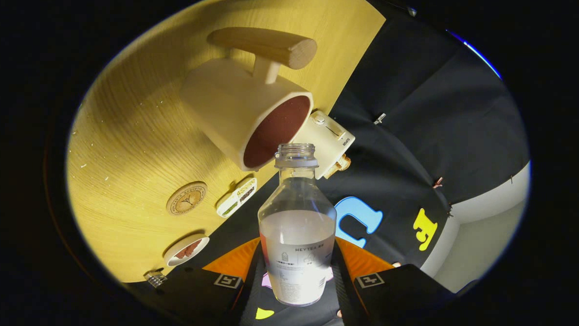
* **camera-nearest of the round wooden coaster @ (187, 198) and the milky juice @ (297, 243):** the milky juice
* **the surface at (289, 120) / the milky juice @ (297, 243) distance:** 116 mm
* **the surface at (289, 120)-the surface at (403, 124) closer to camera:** the surface at (289, 120)
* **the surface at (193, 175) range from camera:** 221 mm
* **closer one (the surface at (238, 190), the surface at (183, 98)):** the surface at (183, 98)
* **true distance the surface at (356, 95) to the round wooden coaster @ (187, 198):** 1127 mm
